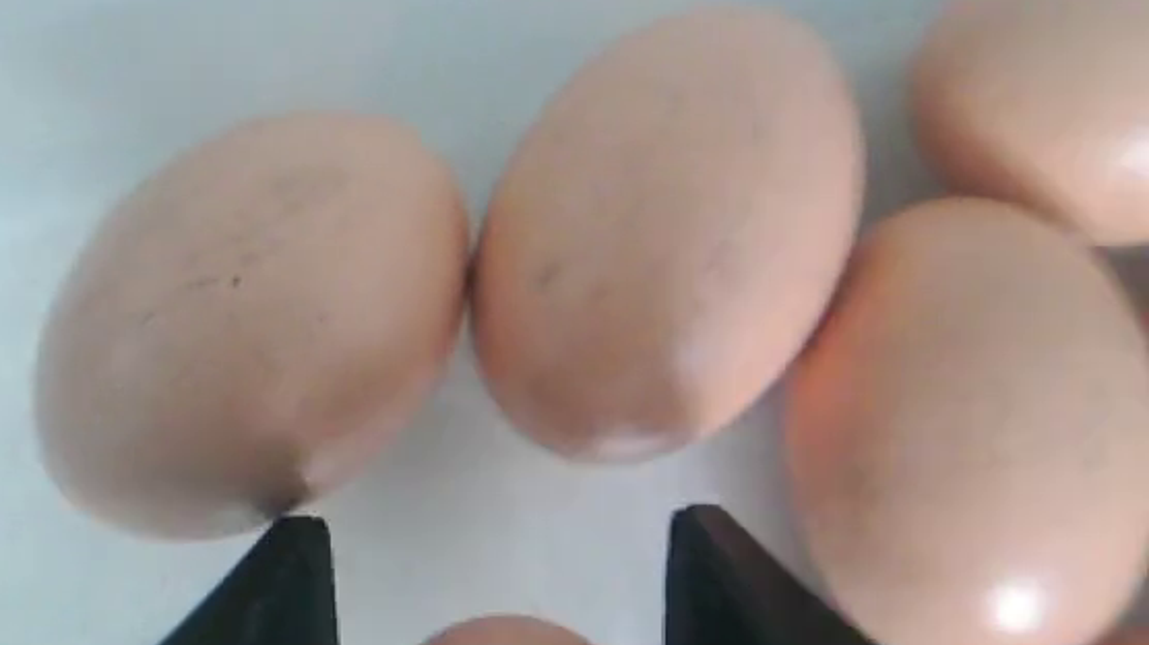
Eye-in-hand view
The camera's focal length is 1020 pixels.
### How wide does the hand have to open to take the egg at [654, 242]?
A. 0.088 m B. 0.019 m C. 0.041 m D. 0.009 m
C

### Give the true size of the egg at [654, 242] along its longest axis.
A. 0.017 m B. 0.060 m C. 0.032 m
B

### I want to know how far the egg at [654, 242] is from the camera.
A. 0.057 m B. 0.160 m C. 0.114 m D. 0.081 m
C

